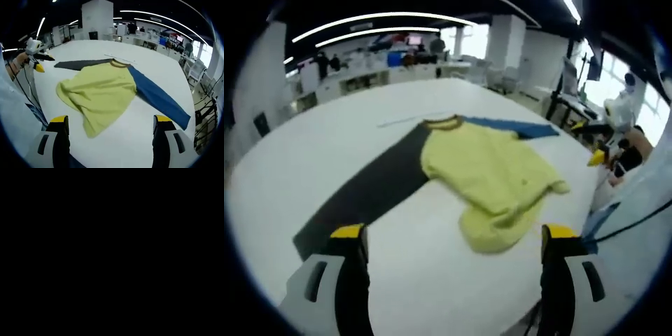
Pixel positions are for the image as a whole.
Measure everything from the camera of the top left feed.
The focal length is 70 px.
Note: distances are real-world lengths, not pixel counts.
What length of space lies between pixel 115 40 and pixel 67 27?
5.210 meters

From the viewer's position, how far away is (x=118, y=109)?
0.228 meters

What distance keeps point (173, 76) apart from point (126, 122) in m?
0.470

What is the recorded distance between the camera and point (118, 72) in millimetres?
384

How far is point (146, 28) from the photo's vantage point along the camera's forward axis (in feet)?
14.645

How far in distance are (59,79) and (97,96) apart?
0.855ft

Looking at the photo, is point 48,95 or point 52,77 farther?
point 52,77

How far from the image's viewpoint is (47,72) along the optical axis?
0.415m

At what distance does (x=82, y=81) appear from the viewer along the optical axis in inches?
11.82

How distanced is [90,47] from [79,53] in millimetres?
214

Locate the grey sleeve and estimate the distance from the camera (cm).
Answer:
(80, 64), 46.1 cm

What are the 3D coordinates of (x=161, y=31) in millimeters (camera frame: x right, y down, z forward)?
(4010, -4114, 3705)

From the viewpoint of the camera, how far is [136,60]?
1.719 ft

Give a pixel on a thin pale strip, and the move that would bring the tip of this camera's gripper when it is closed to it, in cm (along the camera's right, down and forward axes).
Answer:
[119,57], offset (5.3, -25.4, 41.1)

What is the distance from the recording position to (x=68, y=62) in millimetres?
506

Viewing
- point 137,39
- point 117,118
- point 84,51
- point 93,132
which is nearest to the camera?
point 93,132

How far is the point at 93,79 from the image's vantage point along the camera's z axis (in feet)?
1.081

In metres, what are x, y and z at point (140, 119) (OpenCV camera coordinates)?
(0.095, 0.112, 0.201)

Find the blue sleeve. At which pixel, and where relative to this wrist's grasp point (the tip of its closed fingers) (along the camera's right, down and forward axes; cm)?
(157,97), offset (18.2, 0.2, 13.0)

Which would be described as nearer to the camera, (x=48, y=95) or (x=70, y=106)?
(x=70, y=106)
